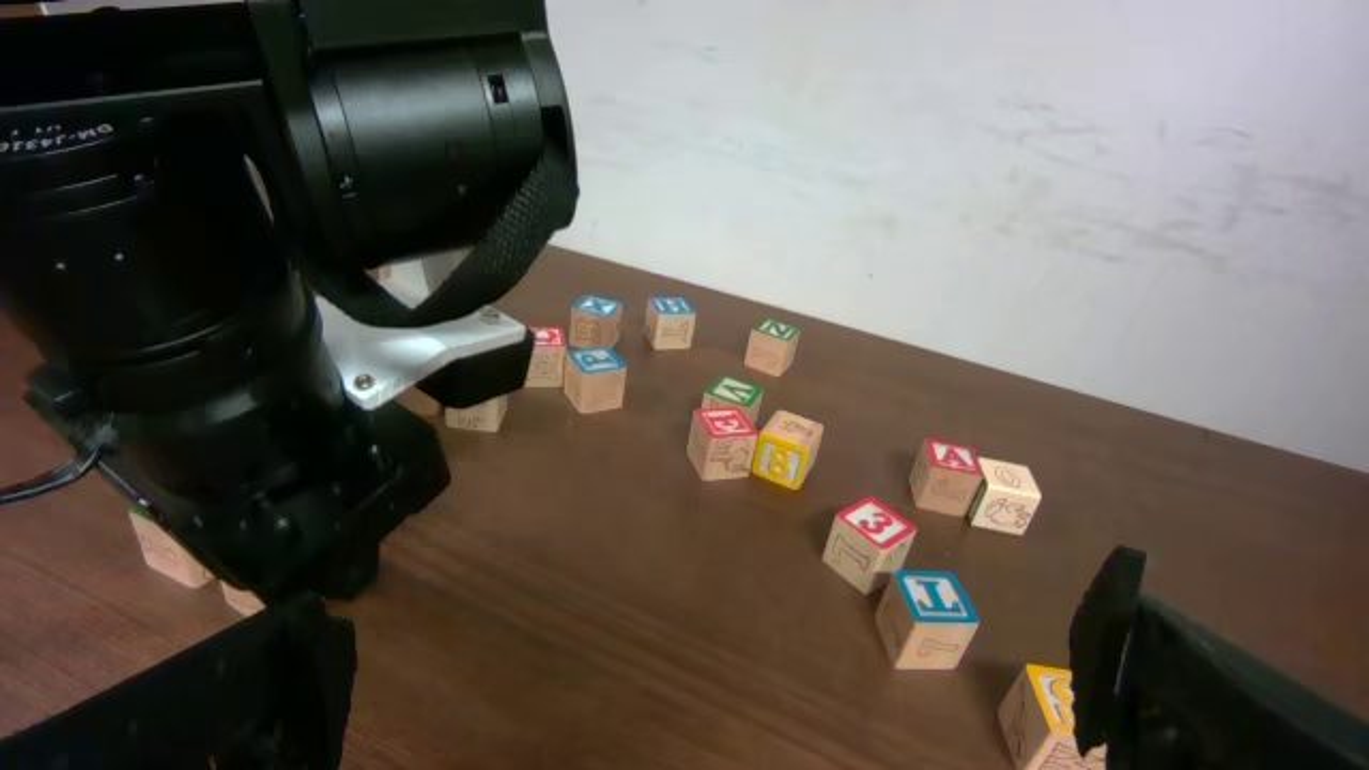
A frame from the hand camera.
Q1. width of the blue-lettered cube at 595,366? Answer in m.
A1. around 0.038m

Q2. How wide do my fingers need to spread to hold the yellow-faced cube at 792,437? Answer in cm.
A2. around 3.3cm

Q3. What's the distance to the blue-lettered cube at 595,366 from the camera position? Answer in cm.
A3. around 43.7cm

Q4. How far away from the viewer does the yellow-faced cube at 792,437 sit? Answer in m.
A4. around 0.400m

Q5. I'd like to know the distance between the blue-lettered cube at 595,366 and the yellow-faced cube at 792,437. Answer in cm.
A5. around 13.0cm

